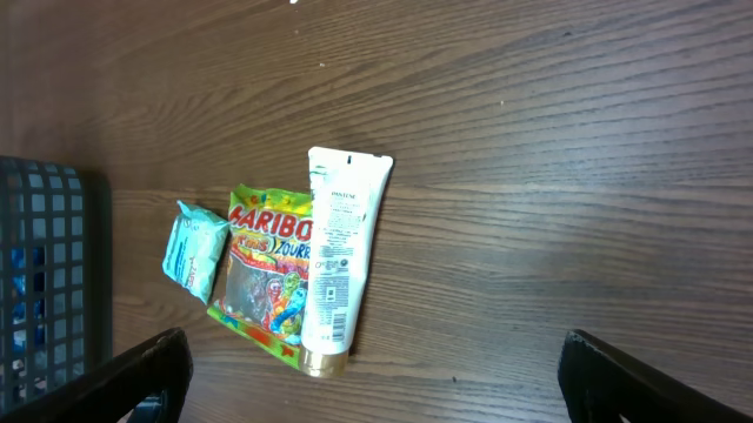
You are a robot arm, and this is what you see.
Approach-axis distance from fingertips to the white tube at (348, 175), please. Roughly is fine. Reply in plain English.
Depth-wise, along the approach, the white tube at (348, 175) lies in front of the fingers by 26 cm.
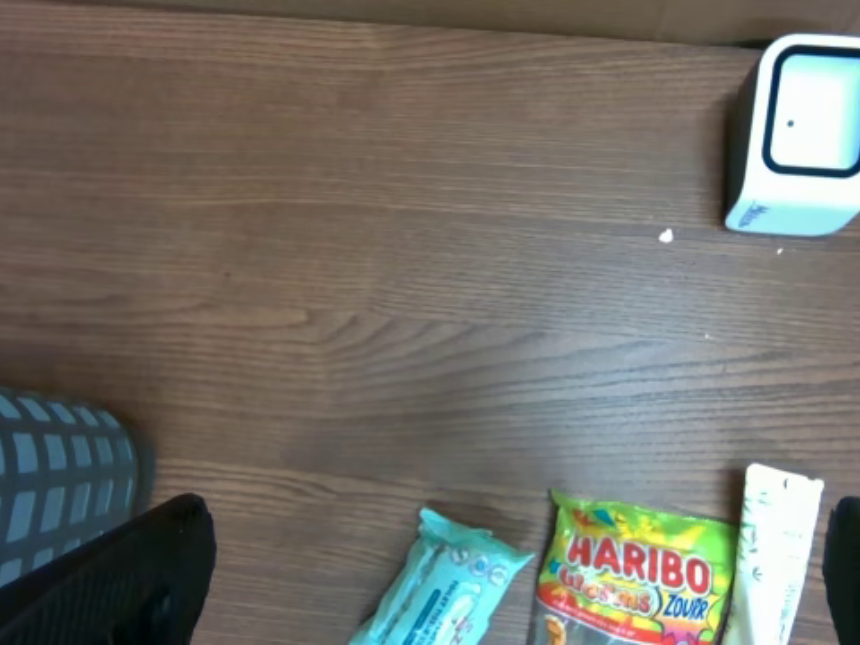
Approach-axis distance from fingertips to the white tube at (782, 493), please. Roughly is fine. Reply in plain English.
Depth-wise, along the approach, the white tube at (782, 493) lies in front of the fingers by 24 cm.
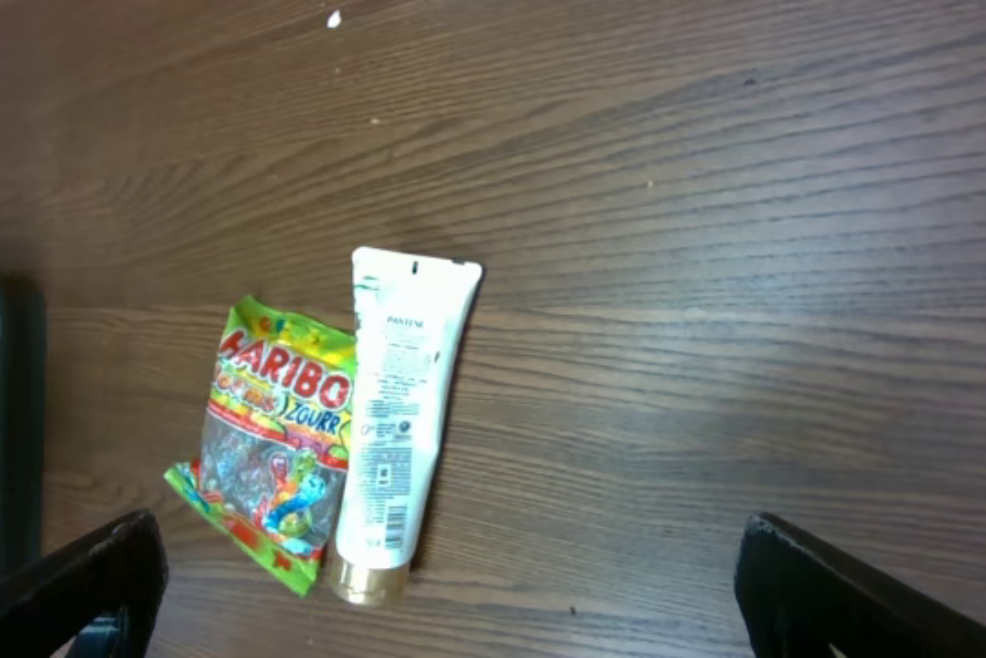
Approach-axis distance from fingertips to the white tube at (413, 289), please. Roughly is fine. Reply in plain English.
Depth-wise, along the approach, the white tube at (413, 289) lies in front of the fingers by 26 cm.
